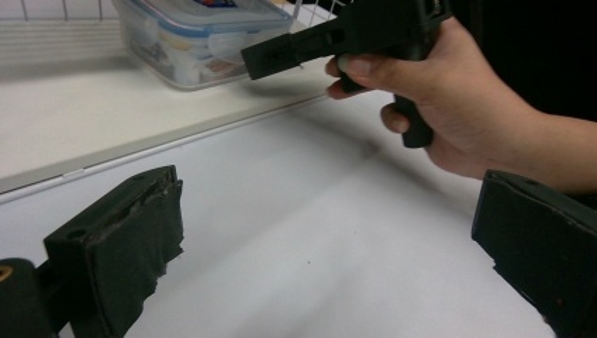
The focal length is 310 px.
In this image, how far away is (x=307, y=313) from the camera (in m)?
0.15

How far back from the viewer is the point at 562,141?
0.642 ft

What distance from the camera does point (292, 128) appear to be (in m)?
0.26

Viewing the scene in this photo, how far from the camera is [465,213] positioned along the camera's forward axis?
251mm

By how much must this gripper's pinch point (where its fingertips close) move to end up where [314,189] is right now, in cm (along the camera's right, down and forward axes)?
(0.2, 0.7, 10.3)

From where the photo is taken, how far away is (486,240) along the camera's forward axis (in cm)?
8.6

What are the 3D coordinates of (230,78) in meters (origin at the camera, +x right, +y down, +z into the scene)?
(-0.057, -0.076, 0.254)

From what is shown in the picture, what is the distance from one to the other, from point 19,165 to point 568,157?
31.2cm

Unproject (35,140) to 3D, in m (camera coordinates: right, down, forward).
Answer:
(-0.137, -0.015, 0.158)

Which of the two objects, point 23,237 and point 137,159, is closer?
point 23,237

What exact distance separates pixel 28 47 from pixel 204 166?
5.93 inches

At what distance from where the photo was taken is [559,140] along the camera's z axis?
0.20 m

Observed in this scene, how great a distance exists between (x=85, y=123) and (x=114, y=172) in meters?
0.03

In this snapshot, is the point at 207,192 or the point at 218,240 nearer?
the point at 218,240

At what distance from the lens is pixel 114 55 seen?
23.5cm

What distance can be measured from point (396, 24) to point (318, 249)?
14.0 cm

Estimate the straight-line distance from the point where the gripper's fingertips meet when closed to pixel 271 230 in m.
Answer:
0.08

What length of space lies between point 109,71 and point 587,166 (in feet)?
1.09

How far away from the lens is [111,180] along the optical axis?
0.17m

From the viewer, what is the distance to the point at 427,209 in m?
0.24

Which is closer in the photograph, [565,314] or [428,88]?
[565,314]

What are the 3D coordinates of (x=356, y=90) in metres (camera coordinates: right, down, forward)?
(0.044, -0.059, 0.231)

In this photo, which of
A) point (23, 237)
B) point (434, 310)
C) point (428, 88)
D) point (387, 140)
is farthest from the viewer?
point (387, 140)

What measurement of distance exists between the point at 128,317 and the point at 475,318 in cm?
18.8

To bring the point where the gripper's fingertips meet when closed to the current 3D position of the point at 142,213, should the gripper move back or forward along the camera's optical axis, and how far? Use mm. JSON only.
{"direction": "back", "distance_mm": 44}

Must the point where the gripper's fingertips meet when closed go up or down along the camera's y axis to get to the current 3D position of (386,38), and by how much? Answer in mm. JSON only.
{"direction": "up", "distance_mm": 86}

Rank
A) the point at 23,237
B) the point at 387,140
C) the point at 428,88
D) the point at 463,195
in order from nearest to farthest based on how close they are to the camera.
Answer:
the point at 23,237 → the point at 428,88 → the point at 463,195 → the point at 387,140
